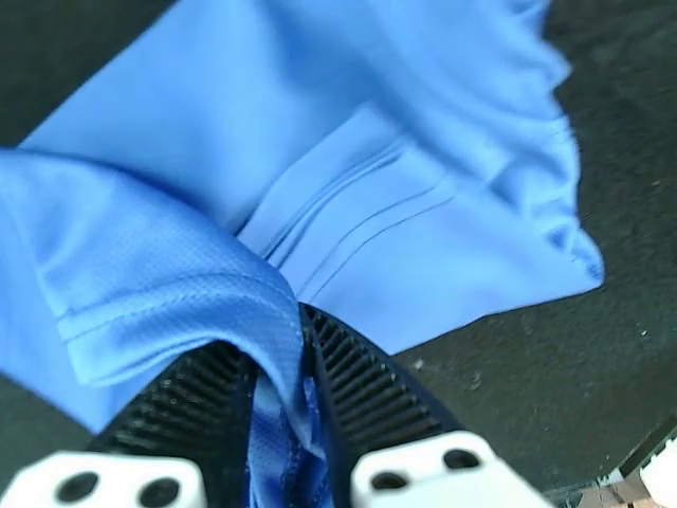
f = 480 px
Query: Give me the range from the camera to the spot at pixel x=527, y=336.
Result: Roughly 18 cm
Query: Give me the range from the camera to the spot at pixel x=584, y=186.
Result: Roughly 14 cm
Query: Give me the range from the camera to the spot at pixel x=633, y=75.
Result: Roughly 13 cm
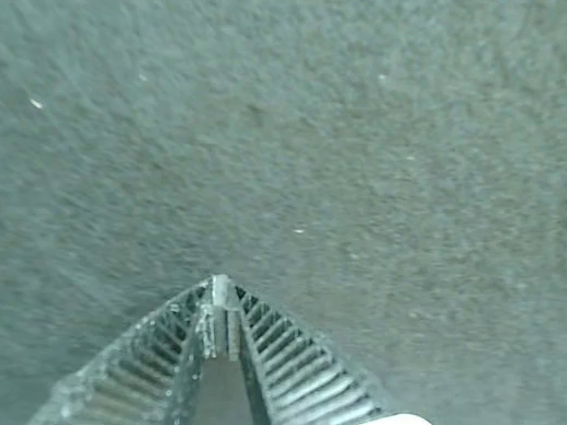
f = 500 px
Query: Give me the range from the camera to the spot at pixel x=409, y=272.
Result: Roughly 17 cm
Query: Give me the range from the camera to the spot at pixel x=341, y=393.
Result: Roughly 9 cm
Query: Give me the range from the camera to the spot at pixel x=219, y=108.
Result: Roughly 15 cm
